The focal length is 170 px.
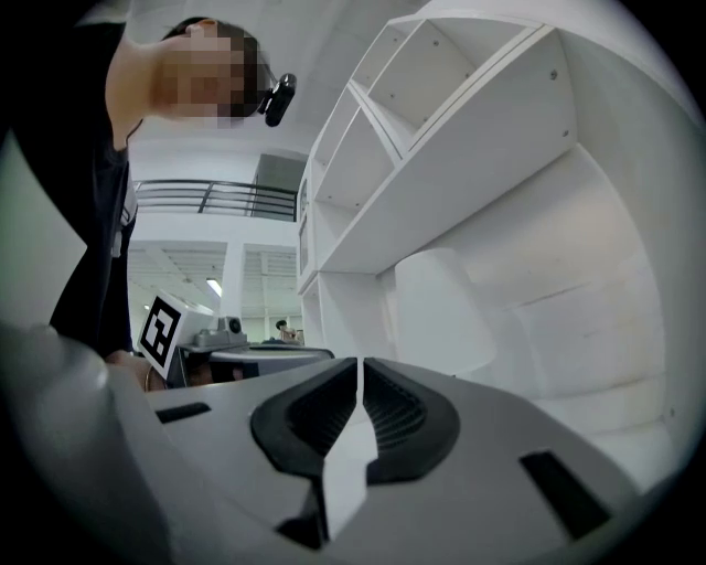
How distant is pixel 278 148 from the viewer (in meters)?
2.85

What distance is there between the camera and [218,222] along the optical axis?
1847 mm

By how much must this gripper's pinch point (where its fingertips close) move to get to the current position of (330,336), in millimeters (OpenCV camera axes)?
(-73, 118, 367)

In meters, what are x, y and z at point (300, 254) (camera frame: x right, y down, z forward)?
(-0.272, -0.115, 0.767)

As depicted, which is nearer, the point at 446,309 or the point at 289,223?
the point at 446,309

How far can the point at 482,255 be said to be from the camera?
0.33 m

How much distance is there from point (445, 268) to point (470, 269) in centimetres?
20.0

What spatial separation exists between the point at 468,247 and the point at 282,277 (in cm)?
353.2

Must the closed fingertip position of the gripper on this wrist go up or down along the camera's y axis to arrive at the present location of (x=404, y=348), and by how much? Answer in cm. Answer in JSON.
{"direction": "down", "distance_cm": 5.5}

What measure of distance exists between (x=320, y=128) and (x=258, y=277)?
407.8 cm

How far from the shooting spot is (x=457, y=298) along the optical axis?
0.20 meters

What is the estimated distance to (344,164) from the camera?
49.8 centimetres

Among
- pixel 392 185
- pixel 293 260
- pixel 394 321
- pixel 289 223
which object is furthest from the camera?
pixel 293 260

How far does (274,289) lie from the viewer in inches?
155.41

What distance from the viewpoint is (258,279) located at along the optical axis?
3.27m

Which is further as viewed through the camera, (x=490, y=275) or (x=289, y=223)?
(x=289, y=223)

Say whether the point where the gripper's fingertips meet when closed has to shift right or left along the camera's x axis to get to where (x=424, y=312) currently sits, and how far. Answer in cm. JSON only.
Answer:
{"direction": "right", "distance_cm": 9.8}

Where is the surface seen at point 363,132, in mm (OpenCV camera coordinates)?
(17, -426, 396)

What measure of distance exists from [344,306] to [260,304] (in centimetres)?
520.4

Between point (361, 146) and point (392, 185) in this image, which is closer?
point (392, 185)

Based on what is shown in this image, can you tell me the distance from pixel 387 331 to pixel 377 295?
136 millimetres

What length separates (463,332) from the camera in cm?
18.0

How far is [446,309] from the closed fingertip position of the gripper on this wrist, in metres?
0.15

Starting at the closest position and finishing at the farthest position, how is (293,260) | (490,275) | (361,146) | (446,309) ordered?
(446,309) < (490,275) < (361,146) < (293,260)

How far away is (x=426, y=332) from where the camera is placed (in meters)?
0.21

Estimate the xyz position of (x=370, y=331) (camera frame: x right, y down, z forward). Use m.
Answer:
(0.042, 0.178, 0.539)

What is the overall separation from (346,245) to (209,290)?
503.3 cm
